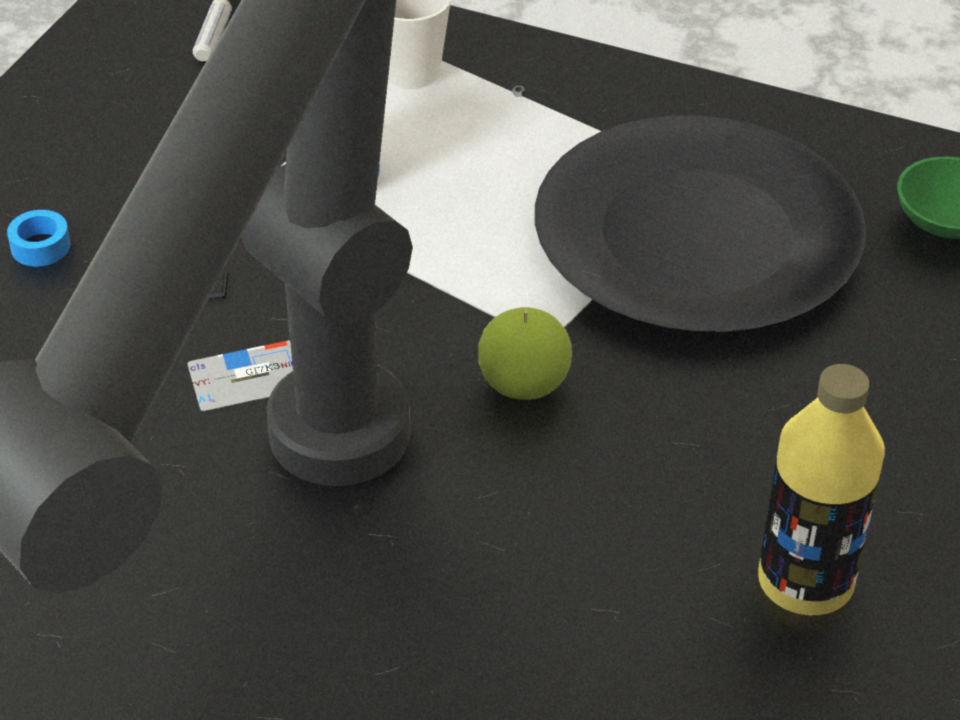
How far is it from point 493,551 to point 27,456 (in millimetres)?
507

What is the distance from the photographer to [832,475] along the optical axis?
1.20m

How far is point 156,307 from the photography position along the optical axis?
950mm

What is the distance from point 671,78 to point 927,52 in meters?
1.58

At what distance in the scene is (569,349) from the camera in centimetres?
141.5

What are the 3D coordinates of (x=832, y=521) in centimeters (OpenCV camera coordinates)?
(22.4, 10.3, 122.7)

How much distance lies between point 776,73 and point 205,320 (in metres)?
1.83

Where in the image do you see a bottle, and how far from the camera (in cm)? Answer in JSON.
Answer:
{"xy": [822, 497], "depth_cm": 121.2}

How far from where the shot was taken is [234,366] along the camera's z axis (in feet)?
4.79

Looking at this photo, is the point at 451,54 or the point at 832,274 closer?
the point at 832,274

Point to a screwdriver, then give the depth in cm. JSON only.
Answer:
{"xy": [212, 29], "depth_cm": 173.7}

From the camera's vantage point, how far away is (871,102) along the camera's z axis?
121.14 inches

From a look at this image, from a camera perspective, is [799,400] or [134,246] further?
[799,400]

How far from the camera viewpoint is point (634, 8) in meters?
3.26

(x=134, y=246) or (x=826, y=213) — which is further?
(x=826, y=213)

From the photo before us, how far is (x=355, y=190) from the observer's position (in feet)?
4.01

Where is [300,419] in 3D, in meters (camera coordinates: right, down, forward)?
(-0.128, 0.042, 1.374)

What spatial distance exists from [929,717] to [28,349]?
0.72 m

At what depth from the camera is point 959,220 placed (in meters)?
1.58
